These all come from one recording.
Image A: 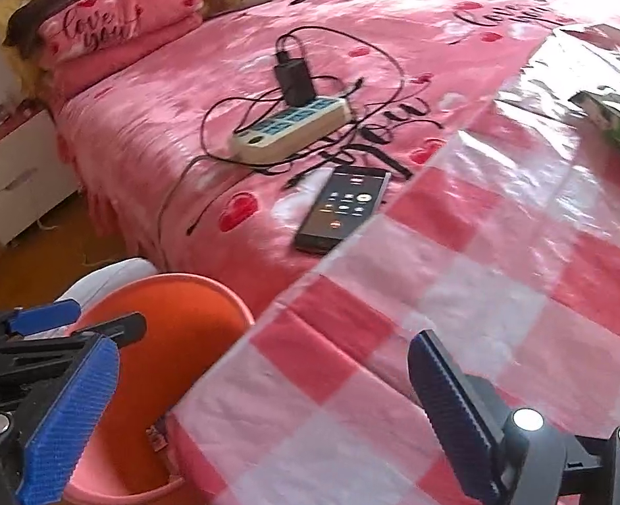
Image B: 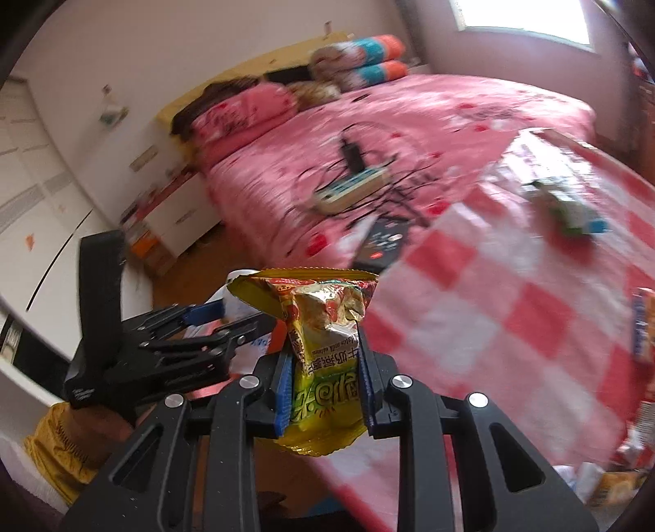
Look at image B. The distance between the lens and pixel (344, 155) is 538 mm.
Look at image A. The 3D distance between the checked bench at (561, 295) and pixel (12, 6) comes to 2114 mm.
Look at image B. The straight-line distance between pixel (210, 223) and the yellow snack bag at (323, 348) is 1800 mm.
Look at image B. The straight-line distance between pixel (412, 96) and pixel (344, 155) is 796 mm.
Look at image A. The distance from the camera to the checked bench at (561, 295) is 180 mm.
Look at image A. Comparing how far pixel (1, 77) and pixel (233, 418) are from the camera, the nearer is pixel (233, 418).
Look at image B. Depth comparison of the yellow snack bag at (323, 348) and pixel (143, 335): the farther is pixel (143, 335).
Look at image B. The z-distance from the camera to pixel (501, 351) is 152 mm.
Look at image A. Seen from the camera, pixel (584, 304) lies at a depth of 171 mm.
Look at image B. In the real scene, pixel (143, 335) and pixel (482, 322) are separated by 262 mm, point to point.
